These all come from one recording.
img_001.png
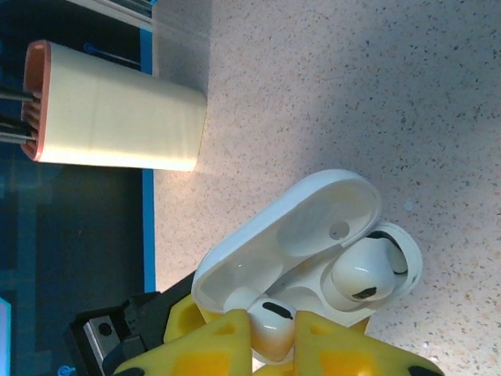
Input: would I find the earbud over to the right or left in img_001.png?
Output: Right
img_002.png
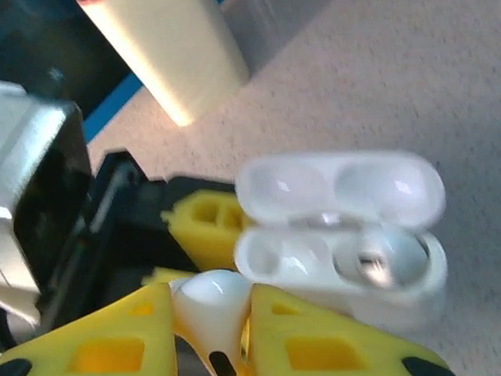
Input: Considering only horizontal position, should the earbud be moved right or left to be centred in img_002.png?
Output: Left
